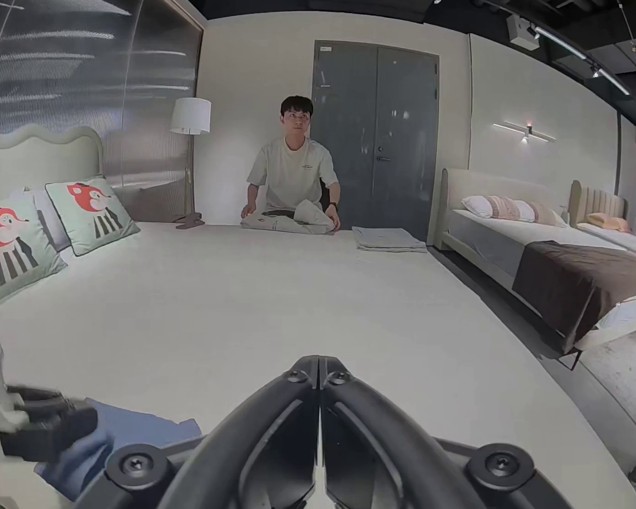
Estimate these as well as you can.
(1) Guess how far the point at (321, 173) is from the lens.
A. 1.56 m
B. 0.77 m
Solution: A.
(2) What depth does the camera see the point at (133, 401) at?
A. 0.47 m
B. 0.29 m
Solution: B.
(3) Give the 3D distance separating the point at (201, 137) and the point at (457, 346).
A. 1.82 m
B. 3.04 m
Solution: B.
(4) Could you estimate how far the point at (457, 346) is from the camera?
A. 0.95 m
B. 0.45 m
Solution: B.
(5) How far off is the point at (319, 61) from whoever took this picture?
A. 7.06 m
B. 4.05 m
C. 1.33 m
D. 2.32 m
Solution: D.
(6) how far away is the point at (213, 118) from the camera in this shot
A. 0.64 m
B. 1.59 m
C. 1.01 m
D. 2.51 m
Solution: D.
